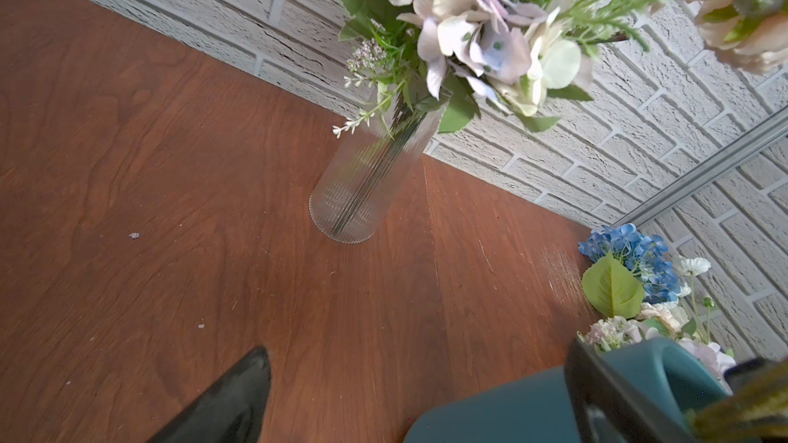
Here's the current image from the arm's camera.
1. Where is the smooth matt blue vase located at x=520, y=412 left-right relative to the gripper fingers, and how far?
Right 5.7 cm.
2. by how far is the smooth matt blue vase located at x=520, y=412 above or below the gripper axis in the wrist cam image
Down 9.6 cm.
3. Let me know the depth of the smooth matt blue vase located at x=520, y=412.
Approx. 16.9 cm.
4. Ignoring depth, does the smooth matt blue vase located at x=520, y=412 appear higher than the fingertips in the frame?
No.
